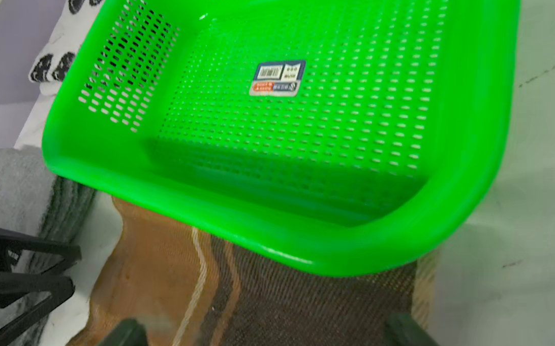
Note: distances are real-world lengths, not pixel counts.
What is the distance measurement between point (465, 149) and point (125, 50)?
0.362 metres

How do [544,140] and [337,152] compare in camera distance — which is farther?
[337,152]

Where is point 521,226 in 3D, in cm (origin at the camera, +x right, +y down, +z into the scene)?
(13.0, 2.6, 19.3)

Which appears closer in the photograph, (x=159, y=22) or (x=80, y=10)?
(x=159, y=22)

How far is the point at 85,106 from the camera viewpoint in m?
0.345

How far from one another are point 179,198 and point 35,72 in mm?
533

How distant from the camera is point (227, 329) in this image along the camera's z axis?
0.245 metres

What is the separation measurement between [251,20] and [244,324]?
0.926 ft

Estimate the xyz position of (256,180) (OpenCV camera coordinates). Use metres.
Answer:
(-0.018, 0.004, 0.289)

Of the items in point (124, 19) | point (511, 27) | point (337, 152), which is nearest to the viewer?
point (511, 27)

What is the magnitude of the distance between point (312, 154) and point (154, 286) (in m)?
0.173

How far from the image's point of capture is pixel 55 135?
1.044ft

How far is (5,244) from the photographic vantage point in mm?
299

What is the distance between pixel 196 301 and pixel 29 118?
58.4cm

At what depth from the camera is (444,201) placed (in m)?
0.128

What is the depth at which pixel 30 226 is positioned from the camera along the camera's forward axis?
0.386 metres

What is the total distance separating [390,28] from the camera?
270 mm

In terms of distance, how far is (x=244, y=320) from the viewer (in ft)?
0.788

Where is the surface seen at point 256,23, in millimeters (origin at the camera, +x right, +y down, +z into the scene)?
(-23, -152, 357)

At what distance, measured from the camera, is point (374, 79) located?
10.32 inches

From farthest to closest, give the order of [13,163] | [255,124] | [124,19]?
[13,163]
[124,19]
[255,124]

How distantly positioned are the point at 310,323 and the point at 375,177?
3.83 inches
